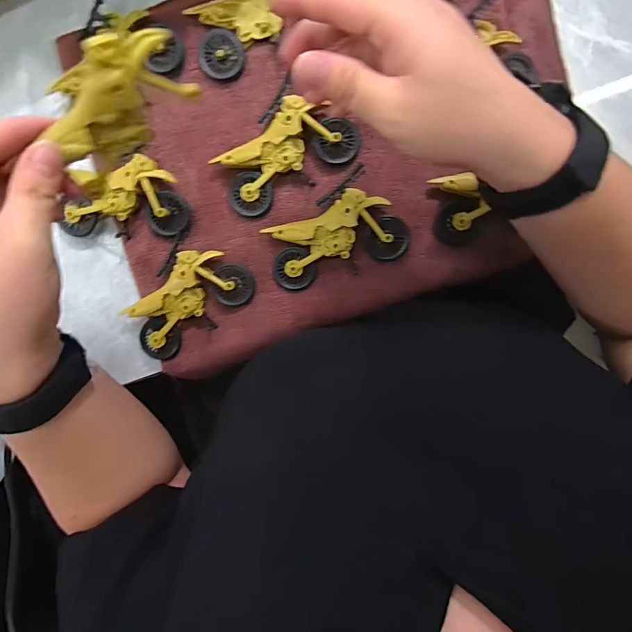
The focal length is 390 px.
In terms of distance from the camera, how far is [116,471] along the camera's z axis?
28.8 cm

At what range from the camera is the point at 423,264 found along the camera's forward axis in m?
0.341

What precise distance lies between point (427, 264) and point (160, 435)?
0.882 feet

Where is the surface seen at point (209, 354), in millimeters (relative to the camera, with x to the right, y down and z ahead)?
(-97, 35, 357)

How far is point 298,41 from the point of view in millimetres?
225

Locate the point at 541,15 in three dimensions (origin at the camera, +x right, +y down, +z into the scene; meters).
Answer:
(0.183, -0.243, 0.319)

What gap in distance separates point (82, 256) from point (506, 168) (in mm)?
359

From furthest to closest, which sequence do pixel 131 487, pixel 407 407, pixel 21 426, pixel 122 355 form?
pixel 407 407 > pixel 122 355 > pixel 131 487 > pixel 21 426

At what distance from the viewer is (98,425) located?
0.266m

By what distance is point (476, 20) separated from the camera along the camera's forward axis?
1.010ft

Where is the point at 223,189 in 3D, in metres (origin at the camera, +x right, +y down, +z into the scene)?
(-0.081, -0.111, 0.345)

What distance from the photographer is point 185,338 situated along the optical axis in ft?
1.184

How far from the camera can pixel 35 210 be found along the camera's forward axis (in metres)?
0.197

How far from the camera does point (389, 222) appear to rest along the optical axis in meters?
0.335

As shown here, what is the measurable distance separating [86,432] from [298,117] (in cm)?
27.9

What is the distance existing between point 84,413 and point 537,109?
1.015 feet

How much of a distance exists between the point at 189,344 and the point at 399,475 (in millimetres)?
257

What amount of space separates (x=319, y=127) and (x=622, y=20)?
0.854 ft

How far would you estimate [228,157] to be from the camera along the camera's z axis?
1.076 ft

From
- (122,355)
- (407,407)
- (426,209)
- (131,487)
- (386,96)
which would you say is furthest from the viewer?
(407,407)

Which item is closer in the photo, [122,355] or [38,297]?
[38,297]

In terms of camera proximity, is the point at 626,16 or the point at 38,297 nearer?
the point at 38,297
